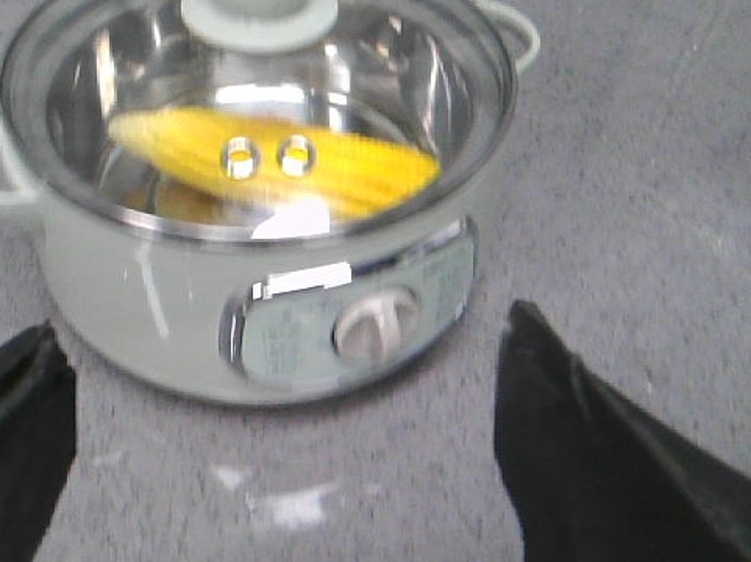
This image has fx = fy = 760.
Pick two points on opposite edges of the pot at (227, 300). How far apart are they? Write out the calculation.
True span ≈ 23.4 cm
Opposite edges: (7, 54), (476, 259)
Span in pixels = sqrt((476 - 7)^2 + (259 - 54)^2) = 512 px
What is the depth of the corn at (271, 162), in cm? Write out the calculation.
True span ≈ 4.5 cm
Opposite edges: (265, 204), (279, 120)
Span in pixels = sqrt((279 - 265)^2 + (204 - 120)^2) = 85 px
Distance from the camera = focal length * true span / span in pixels = 760 * 4.5 / 85 = 40.2 cm
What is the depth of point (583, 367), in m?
0.095
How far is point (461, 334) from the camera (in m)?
0.419
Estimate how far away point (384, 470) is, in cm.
36.4
